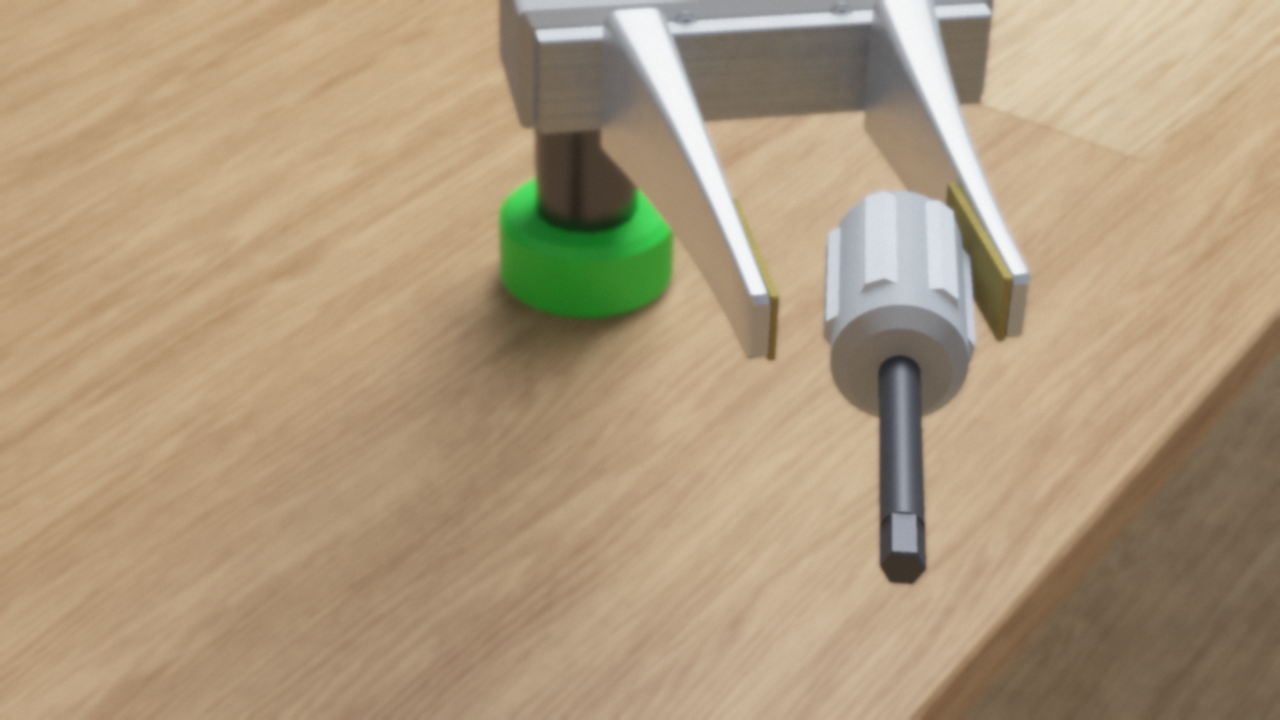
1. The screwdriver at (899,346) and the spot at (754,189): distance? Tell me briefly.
It's about 27.1 inches.
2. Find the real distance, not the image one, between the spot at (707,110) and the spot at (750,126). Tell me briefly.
approx 25.1 inches
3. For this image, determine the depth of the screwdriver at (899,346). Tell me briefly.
About 15.9 inches from the camera.
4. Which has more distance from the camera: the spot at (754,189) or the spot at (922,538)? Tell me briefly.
That's the spot at (754,189).
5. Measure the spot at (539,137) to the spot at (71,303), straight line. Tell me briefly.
Best guess: 8.4 inches.
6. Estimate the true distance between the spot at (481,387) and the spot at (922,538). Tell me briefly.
Approximately 23.5 inches.
